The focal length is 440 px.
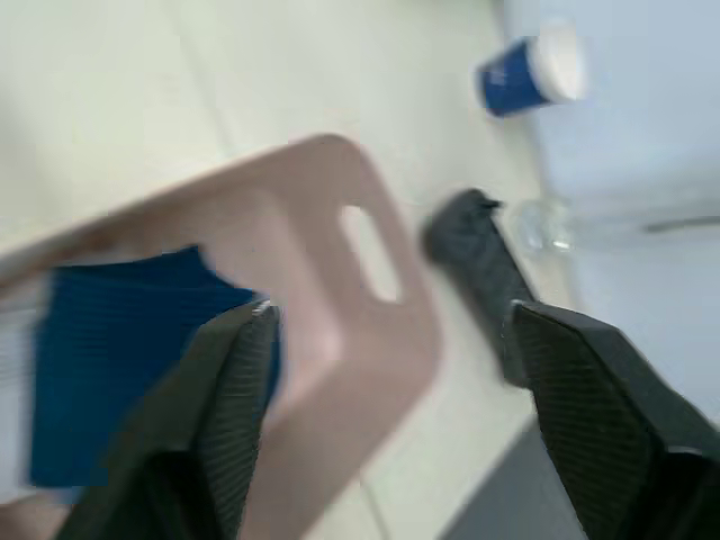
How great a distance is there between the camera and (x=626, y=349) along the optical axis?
7.1 centimetres

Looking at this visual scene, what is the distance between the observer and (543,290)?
54.2cm

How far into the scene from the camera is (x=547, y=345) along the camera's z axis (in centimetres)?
8.6

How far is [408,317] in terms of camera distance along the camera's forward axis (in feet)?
0.919

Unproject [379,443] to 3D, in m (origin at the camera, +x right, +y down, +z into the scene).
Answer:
(0.010, 0.094, 0.236)

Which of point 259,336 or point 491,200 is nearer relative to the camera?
point 259,336

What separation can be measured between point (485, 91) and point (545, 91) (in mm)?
61

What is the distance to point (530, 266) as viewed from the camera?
0.526 m

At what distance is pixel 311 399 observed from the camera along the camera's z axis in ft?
0.926

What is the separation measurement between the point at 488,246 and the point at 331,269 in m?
0.177

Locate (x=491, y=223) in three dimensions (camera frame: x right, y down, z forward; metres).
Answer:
(0.124, -0.043, 0.419)

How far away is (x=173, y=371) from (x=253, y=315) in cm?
2.1

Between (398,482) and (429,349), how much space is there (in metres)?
0.161

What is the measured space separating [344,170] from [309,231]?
64 millimetres

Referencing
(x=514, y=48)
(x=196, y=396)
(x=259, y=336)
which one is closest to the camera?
(x=196, y=396)

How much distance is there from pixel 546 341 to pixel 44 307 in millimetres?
191

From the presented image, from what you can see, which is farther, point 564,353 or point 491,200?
point 491,200

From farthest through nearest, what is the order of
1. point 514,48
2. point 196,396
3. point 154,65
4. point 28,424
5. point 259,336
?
point 514,48
point 154,65
point 28,424
point 259,336
point 196,396

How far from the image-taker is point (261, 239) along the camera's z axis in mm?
292

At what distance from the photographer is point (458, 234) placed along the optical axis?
38.5 centimetres

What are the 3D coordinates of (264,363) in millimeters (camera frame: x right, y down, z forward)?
(-20, 20, 94)

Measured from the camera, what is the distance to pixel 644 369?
6.7cm

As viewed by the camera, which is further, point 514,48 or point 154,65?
point 514,48
